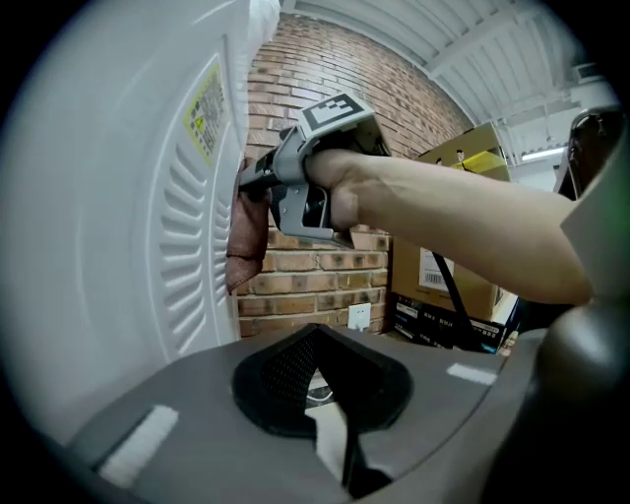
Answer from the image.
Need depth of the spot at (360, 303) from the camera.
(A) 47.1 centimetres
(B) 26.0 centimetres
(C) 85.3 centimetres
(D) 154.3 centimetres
A

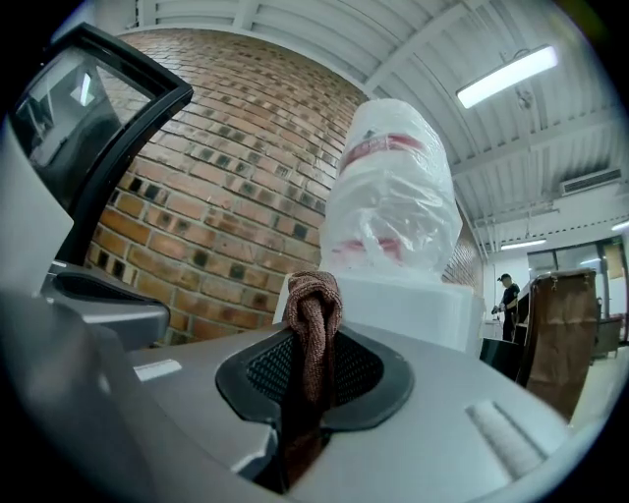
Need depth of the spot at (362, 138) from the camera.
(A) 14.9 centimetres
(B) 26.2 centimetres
B

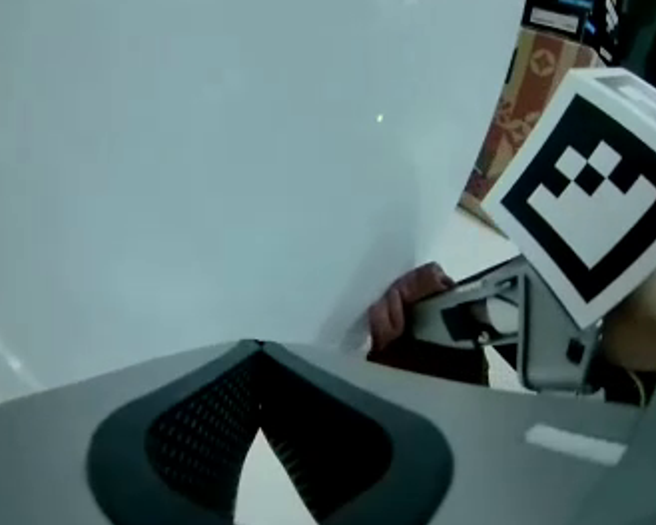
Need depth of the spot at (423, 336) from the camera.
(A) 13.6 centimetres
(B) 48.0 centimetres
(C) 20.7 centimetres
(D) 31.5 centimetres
C

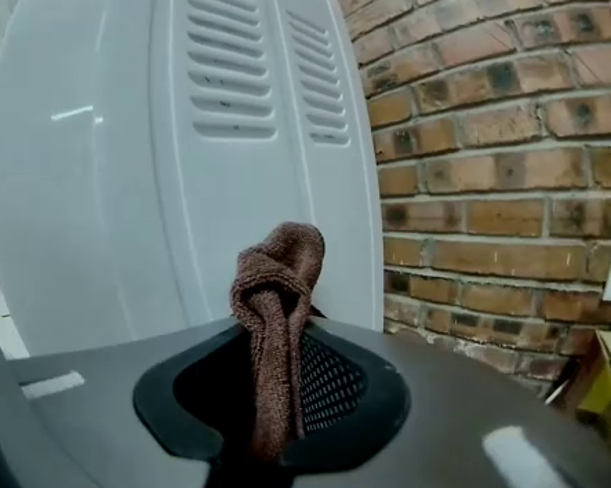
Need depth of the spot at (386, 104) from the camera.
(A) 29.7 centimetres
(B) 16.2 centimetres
A

